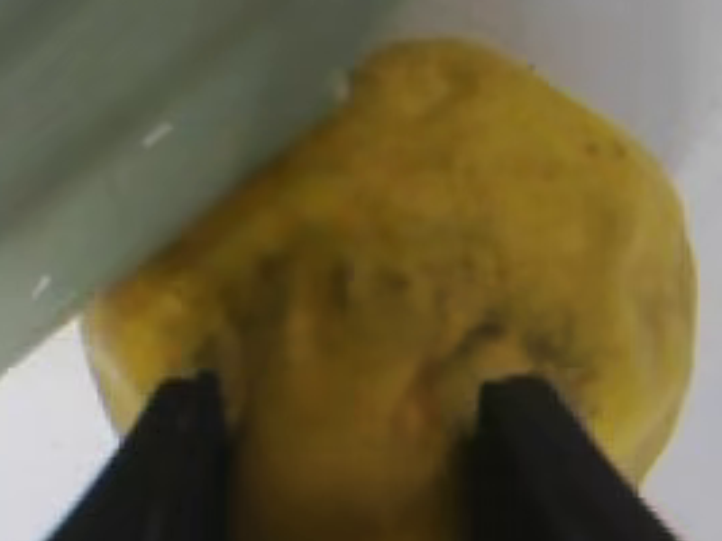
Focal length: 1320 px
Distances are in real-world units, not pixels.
Input: Please compute the straight-line distance between the spot at pixel <223, 466> and the spot at pixel <185, 447>.
Output: 0.008 m
Input: From where the camera stands, is the spot at pixel <544, 209> or the spot at pixel <639, 101> closer?
Output: The spot at pixel <544, 209>
Input: Along the optical axis, what's the offset from the spot at pixel <185, 447> to the spot at pixel <623, 409>?
Output: 0.044 m
